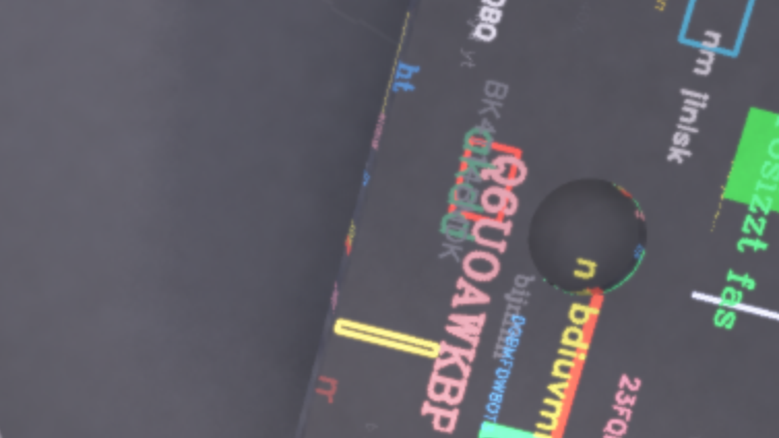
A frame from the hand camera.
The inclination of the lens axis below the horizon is 81 deg.
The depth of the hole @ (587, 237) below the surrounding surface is 0.3 cm.
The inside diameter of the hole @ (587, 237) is 1.4 cm.
